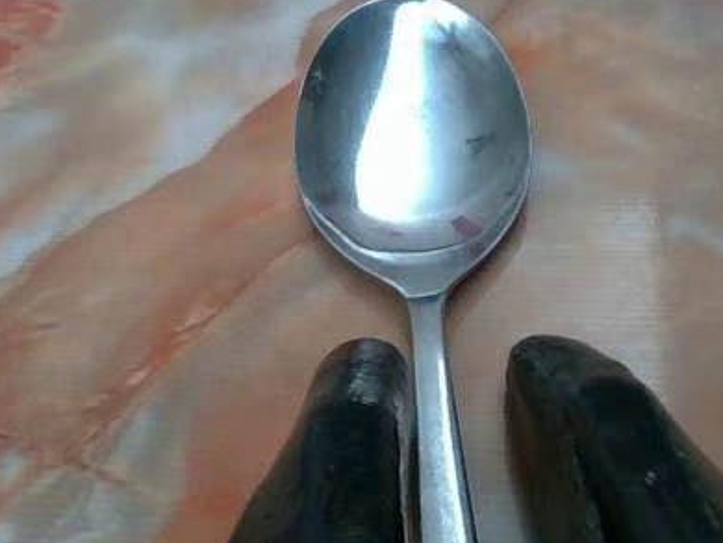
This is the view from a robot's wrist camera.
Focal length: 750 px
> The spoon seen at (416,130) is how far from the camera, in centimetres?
The spoon seen at (416,130) sits about 13.7 cm away.
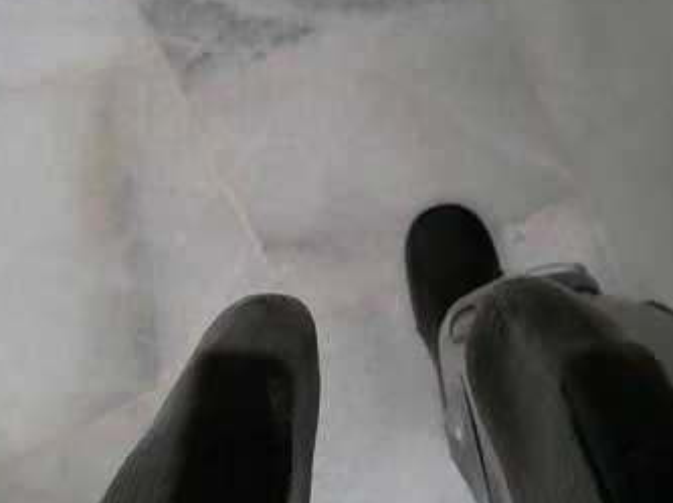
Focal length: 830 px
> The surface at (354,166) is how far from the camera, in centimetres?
The surface at (354,166) sits about 65.8 cm away.
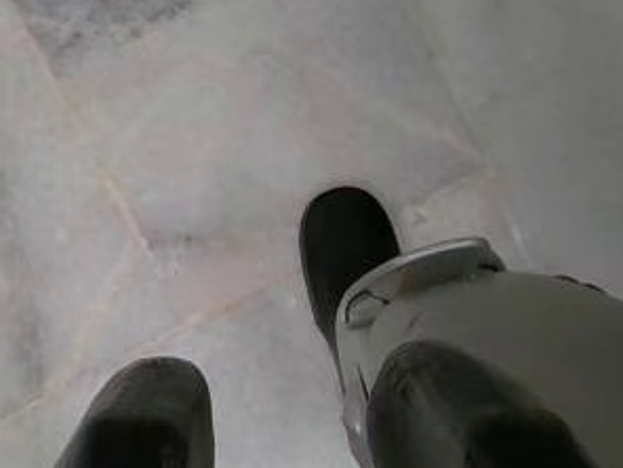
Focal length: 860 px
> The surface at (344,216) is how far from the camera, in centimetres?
The surface at (344,216) sits about 63.7 cm away.
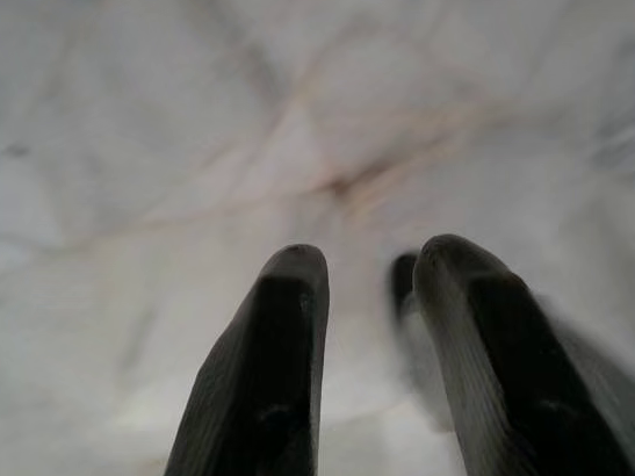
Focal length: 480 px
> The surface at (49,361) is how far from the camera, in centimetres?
The surface at (49,361) sits about 79.1 cm away.
